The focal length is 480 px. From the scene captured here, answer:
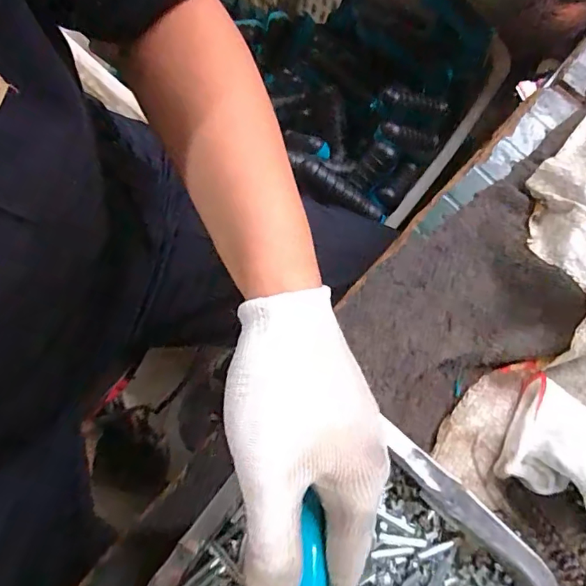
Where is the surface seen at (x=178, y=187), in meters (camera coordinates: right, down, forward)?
(-0.093, -0.089, 0.393)

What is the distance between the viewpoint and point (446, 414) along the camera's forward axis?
1.070 ft

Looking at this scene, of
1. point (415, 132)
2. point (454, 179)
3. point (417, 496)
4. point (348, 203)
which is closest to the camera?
point (417, 496)

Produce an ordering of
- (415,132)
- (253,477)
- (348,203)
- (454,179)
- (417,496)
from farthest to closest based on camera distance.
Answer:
(415,132) > (348,203) > (454,179) > (417,496) > (253,477)

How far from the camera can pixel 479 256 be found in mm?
333

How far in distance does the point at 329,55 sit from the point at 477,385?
0.518 metres

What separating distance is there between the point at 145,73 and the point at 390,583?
320 millimetres

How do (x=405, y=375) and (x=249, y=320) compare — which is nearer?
(x=249, y=320)

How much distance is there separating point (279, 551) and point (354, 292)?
0.532 feet

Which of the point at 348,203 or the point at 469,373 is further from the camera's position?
the point at 348,203

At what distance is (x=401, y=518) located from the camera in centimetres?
30.4

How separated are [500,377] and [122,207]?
316 mm

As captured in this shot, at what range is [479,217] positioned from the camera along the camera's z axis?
343mm

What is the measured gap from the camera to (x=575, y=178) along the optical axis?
1.047 feet

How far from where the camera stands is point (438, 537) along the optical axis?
0.992ft

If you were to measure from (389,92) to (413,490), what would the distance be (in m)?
0.450

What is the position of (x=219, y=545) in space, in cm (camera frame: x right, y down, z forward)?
(-3.8, 13.2, 29.8)

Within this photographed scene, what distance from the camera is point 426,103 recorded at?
0.578 metres

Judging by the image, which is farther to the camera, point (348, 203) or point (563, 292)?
point (348, 203)

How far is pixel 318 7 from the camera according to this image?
83.7 centimetres

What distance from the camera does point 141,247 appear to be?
16.84 inches

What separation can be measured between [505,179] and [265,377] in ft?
0.829

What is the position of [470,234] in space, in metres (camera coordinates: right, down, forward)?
(0.130, -0.044, 0.339)
